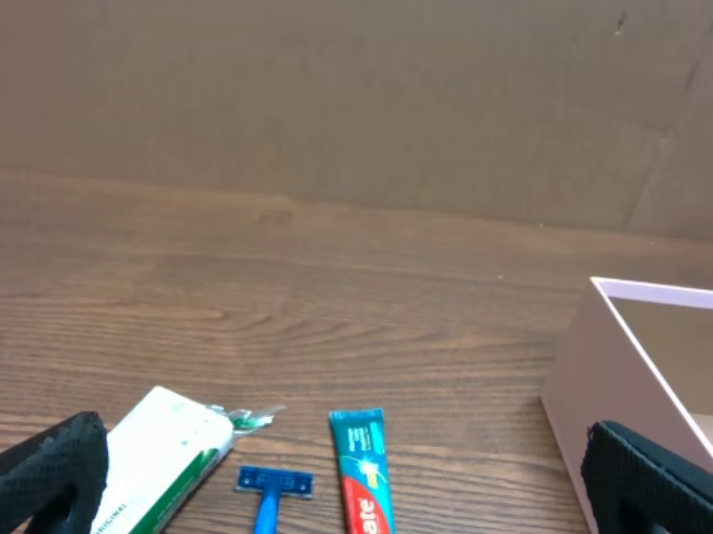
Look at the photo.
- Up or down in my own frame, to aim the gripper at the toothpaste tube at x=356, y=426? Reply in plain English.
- In the end effector's frame, pointing straight at the toothpaste tube at x=356, y=426 requires the gripper to move down.
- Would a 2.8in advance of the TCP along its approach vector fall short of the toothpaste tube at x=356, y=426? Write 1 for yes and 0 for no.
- 1
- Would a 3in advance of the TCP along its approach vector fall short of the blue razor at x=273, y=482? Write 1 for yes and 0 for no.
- 1
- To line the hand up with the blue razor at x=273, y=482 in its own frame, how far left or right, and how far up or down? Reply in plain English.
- The sideways and vertical offset from the gripper's axis to the blue razor at x=273, y=482 is 4cm left and 15cm down.
